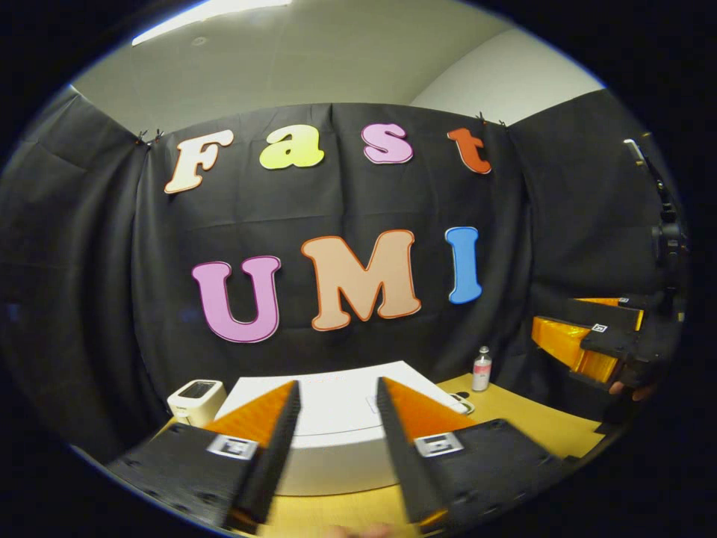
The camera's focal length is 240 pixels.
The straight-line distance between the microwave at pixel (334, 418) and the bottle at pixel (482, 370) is 54.4 centimeters.
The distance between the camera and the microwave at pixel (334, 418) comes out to 29.5 centimeters.
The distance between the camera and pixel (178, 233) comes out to 64.4 centimeters.
